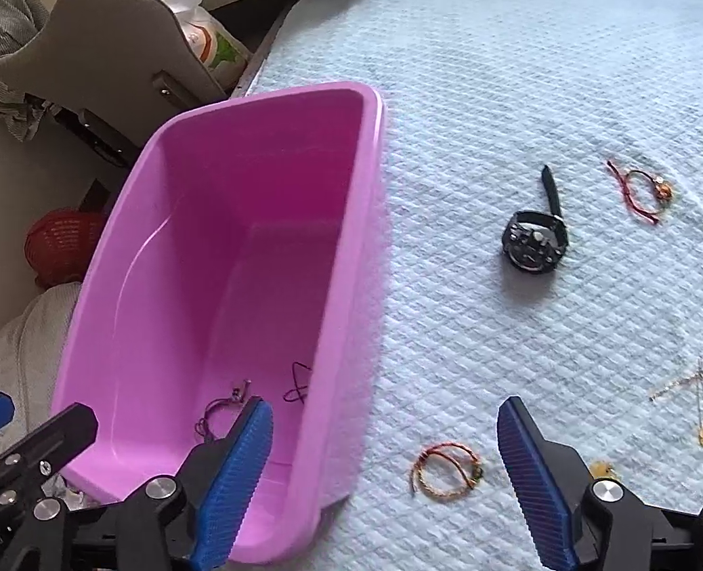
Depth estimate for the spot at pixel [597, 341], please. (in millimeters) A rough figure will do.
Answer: around 350mm
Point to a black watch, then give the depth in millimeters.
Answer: [535, 238], 366mm
